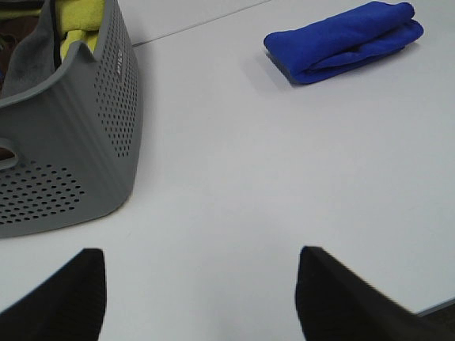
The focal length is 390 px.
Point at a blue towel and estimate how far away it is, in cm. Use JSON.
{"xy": [316, 51], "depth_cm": 51.2}
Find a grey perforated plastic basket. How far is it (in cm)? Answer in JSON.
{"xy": [70, 130], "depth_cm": 35.4}
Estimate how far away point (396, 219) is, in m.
0.393
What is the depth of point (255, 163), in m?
0.475
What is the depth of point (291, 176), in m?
0.452
